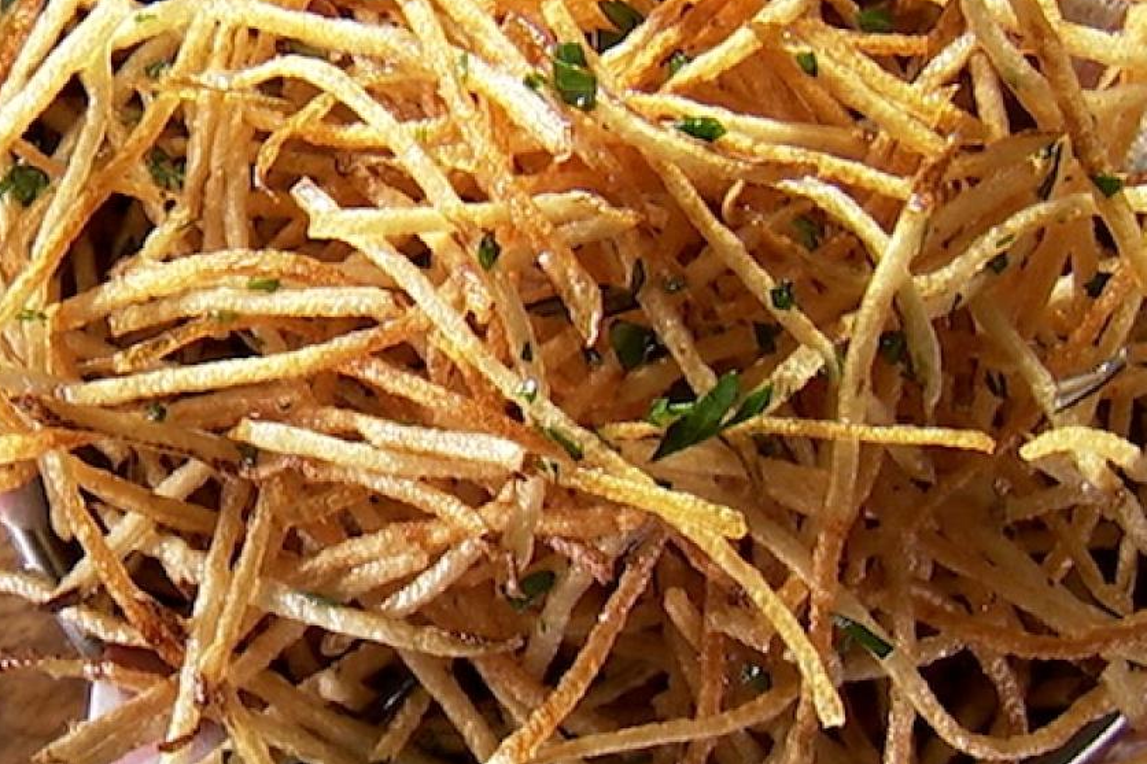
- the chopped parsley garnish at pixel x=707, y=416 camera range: 33.5 cm
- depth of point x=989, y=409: 35.6 cm
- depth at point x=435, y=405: 34.0 cm
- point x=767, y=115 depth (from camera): 35.6 cm
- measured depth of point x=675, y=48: 35.2 cm
